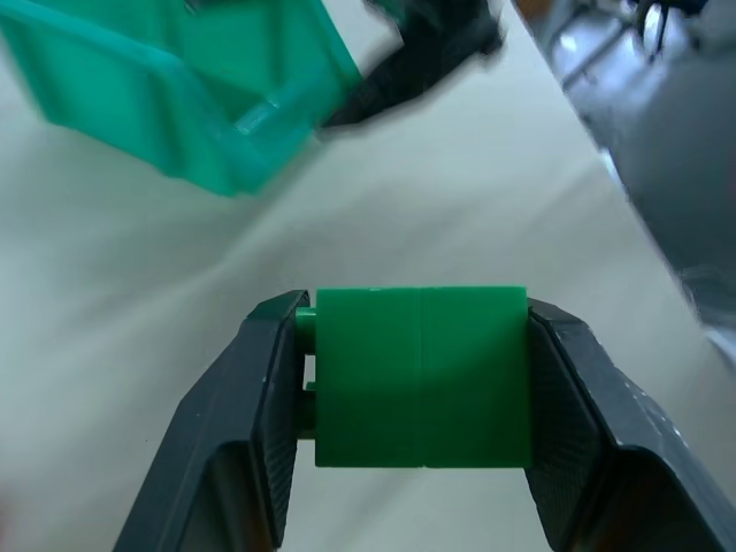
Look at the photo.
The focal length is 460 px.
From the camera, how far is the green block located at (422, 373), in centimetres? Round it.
8 centimeters, roughly.

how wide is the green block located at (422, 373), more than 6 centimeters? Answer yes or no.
no

